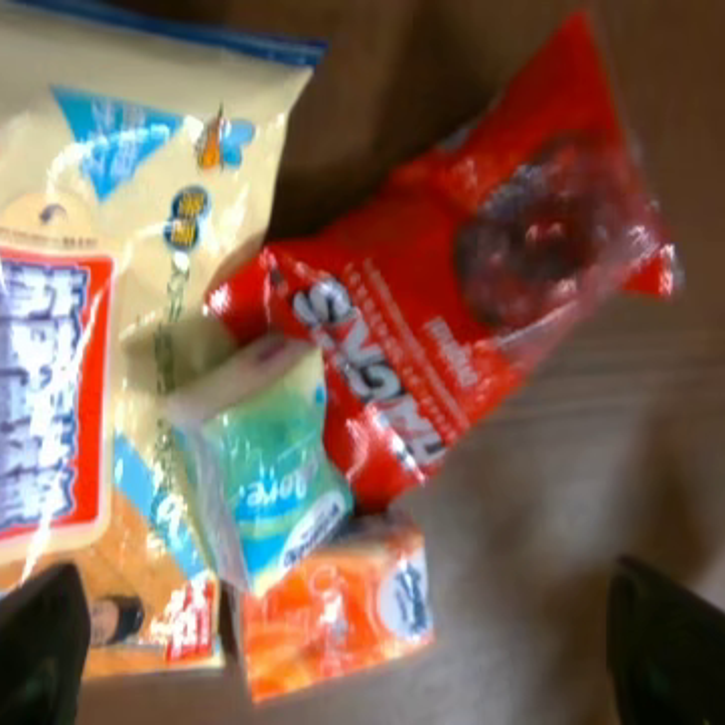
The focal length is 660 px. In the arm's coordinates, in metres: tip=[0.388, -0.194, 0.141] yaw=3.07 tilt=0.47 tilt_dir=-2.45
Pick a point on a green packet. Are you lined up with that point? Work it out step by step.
Green packet: pixel (270, 496)
Spot straight below the gripper: (222, 431)
Error right in the picture: about 0.015 m
Error up in the picture: about -0.022 m
Picture right, in the arm's axes = (cos(yaw), sin(yaw)) = (cos(3.07), sin(3.07)) = (-0.997, 0.072)
Picture up, in the arm's axes = (-sin(yaw), cos(yaw)) = (-0.072, -0.997)
Move = error right * picture right + error up * picture up = 0.015 * (-0.997, 0.072) + (-0.022) * (-0.072, -0.997) = (-0.013, 0.023) m
Target = tip + move = (0.388, -0.194) + (-0.013, 0.023) = (0.375, -0.171) m
Length of the move = sqrt((-0.013)^2 + 0.023^2) = 0.026 m
Lined up (within 0.02 m)? 0.026 >= 0.02, so no
